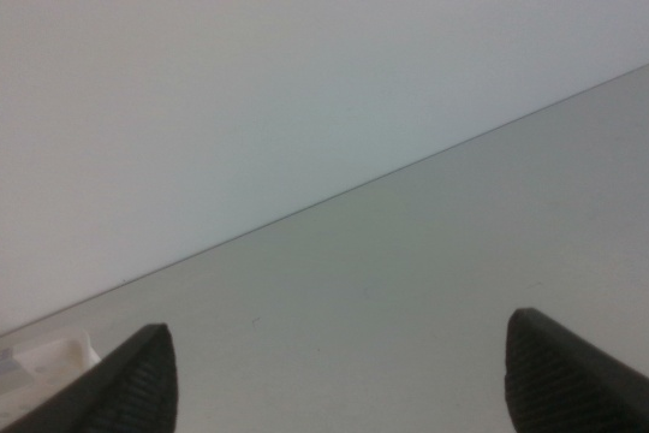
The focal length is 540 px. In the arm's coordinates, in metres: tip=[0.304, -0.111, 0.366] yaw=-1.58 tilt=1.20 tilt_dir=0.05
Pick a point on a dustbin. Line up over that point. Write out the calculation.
Dustbin: at (17, 368)
Where the gripper would land: below the picture
Offset right in the picture ~ -0.278 m
Offset up in the picture ~ 0.161 m
Picture right, in the arm's axes = (cos(yaw), sin(yaw)) = (cos(-1.58), sin(-1.58)) = (-0.009, -1.000)
Picture up, in the arm's axes = (-sin(yaw), cos(yaw)) = (1.000, -0.009)
Move = offset right * picture right + offset up * picture up = -0.278 * (-0.009, -1.000) + 0.161 * (1.000, -0.009) = (0.164, 0.277) m
Goal = tip + move = (0.304, -0.111) + (0.164, 0.277) = (0.468, 0.166) m
Length of the move = sqrt(0.164**2 + 0.277**2) = 0.322 m
Lined up already (within 0.02 m)? 0.322 >= 0.02, so no
